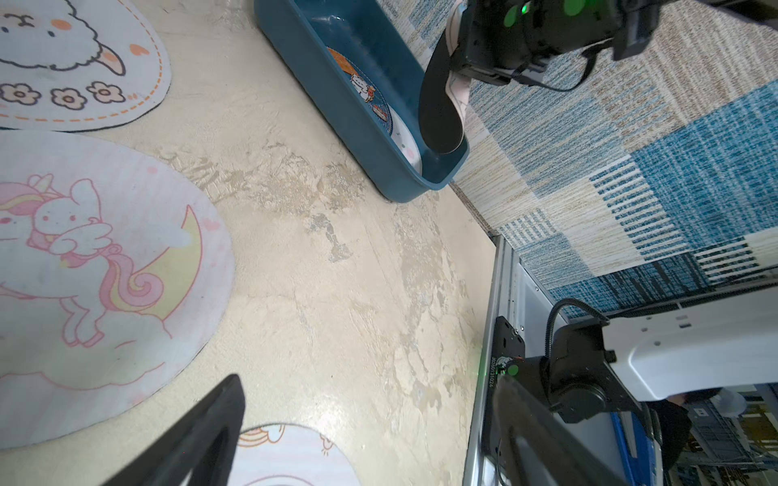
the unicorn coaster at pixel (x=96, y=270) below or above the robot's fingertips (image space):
above
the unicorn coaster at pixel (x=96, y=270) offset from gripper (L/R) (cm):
left by 17.4
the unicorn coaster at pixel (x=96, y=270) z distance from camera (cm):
16.8
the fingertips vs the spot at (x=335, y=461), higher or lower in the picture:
higher
